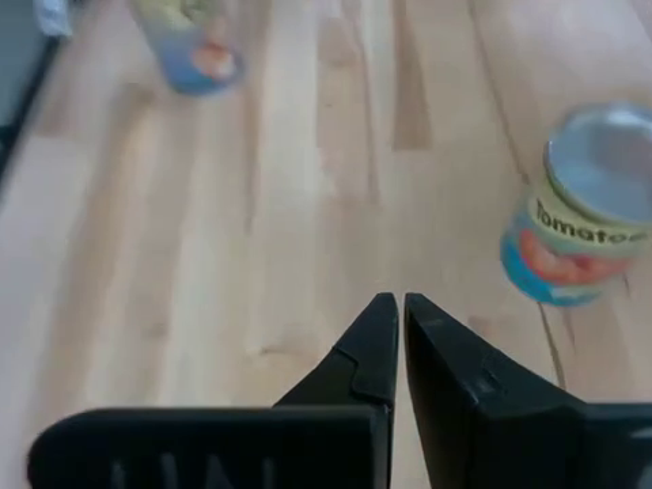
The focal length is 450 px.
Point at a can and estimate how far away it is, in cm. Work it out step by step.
Position in the image: (621, 182)
Endpoints: (545, 152), (642, 249)
Size in pixels = sqrt((642 - 545)^2 + (249 - 152)^2) = 137 px
Real size ≈ 6.1 cm
Depth = focal length * real size / size in pixels = 450 * 6.1 / 137 = 20.0 cm
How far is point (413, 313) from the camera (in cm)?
9.3
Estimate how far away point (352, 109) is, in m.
0.349
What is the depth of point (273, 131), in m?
0.340
